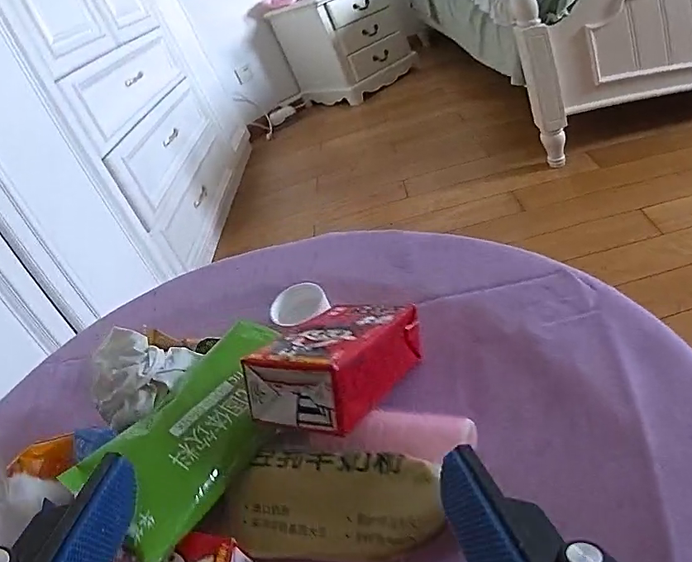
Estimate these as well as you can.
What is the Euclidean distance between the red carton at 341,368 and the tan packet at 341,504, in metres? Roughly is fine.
0.06 m
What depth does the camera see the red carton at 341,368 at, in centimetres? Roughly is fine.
20 cm
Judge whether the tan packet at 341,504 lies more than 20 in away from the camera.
No
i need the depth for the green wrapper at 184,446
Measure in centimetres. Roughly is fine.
21 cm
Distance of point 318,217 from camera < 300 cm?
Yes
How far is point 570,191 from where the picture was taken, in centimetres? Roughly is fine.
131 cm
